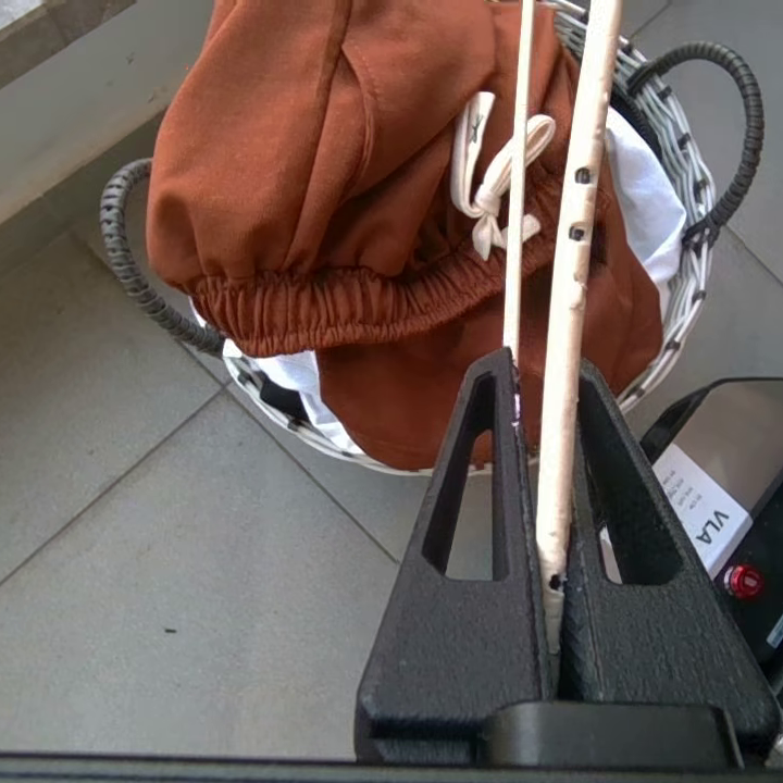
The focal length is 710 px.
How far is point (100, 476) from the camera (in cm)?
73.5
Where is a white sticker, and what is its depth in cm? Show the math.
Location: (715, 520)
Edges: (676, 446), (733, 552)
Size in pixels = √((733 − 676)² + (552 − 446)²) = 120 px
True size ≈ 10.0 cm
Depth = focal length × true size ÷ size in pixels = 710 × 10.0 ÷ 120 = 59.2 cm
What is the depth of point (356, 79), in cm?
33.5
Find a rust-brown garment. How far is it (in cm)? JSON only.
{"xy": [309, 235], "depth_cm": 32.5}
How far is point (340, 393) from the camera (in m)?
0.38
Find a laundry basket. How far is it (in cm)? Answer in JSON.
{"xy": [643, 99], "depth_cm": 55.3}
